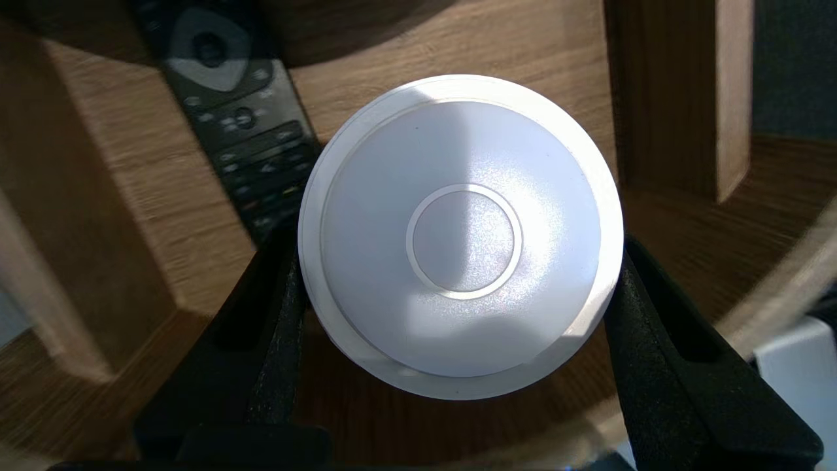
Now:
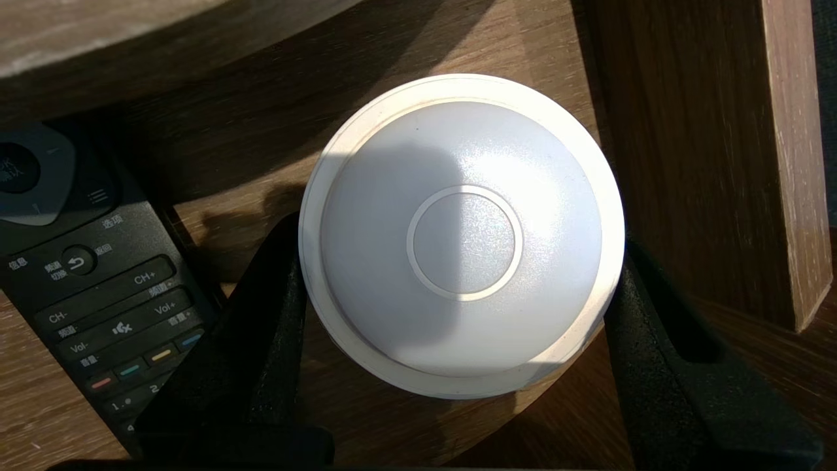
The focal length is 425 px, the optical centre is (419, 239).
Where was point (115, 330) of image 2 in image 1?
[262, 169]
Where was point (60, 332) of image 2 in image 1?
[227, 168]
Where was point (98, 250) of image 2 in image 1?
[256, 112]
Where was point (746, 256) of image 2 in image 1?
[695, 151]
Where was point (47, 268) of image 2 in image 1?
[224, 122]
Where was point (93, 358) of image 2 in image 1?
[246, 188]
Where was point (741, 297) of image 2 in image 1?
[690, 183]
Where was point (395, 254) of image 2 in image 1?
moved
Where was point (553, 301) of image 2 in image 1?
moved
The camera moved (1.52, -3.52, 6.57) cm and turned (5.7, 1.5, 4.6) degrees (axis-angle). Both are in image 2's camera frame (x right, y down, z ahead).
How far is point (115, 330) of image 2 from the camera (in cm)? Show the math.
Same point in image 1: (262, 169)
Lens distortion: small
Without the rotation = (262, 169) rotated by (-5.7, -1.5, -4.6) degrees = (247, 225)
Parallax in x = 247 - 115 = 132 px
Pixels from centre = 247 - 419 = -172 px
Depth = (focal length × move right - pixels from centre × move ahead) / parallax = (425 × 1.52 - (-172) × 6.57) / 132 = (646 - (-1130.04)) / 132 = 1776.04 / 132 = 13.5 cm
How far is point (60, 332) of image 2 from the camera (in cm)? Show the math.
Same point in image 1: (227, 168)
Lens distortion: small
Without the rotation = (227, 168) rotated by (-5.7, -1.5, -4.6) degrees = (212, 226)
Parallax in x = 212 - 60 = 152 px
Pixels from centre = 212 - 419 = -207 px
Depth = (focal length × move right - pixels from centre × move ahead) / parallax = (425 × 1.52 - (-207) × 6.57) / 152 = (646 - (-1359.99)) / 152 = 2005.99 / 152 = 13.2 cm
